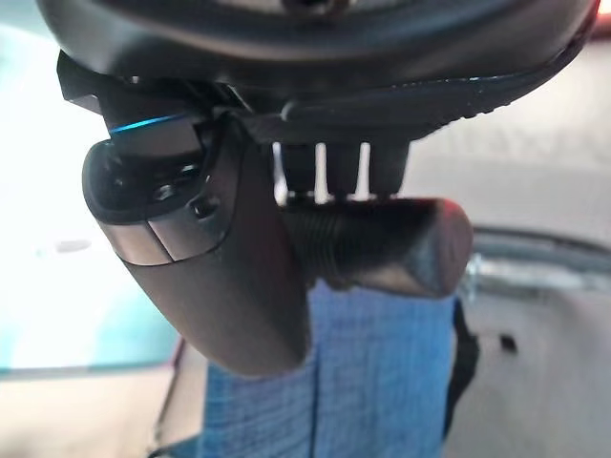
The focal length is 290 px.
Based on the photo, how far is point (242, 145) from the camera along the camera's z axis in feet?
0.21

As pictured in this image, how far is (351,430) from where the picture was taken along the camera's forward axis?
0.21 metres

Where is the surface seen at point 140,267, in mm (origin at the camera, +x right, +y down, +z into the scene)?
(-36, 6, 63)

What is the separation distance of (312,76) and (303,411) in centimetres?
19.5

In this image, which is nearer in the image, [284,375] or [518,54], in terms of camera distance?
[518,54]

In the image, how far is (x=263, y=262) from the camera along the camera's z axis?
7.1cm

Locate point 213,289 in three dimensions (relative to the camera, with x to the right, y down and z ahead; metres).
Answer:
(-0.021, 0.012, 0.068)

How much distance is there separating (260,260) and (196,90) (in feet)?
0.12

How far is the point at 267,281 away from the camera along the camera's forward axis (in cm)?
7.4

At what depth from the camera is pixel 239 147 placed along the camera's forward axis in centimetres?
6.2

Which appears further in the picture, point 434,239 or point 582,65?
point 582,65

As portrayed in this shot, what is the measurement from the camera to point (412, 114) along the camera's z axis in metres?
0.06

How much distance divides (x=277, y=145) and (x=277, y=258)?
1.59 inches

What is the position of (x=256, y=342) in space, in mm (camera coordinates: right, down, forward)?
(-14, 30, 83)

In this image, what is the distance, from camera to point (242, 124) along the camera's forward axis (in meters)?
0.07

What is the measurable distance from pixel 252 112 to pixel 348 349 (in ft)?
0.62

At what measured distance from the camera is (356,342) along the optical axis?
0.21 meters

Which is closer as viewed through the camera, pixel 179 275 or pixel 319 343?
pixel 179 275

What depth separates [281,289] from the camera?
0.259 ft

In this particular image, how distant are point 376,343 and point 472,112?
20.1 cm

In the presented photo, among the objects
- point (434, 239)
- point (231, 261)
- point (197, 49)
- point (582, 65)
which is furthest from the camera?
point (582, 65)

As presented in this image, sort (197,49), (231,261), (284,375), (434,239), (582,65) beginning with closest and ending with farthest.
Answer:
(197,49) < (231,261) < (434,239) < (284,375) < (582,65)

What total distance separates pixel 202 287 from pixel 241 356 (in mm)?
31
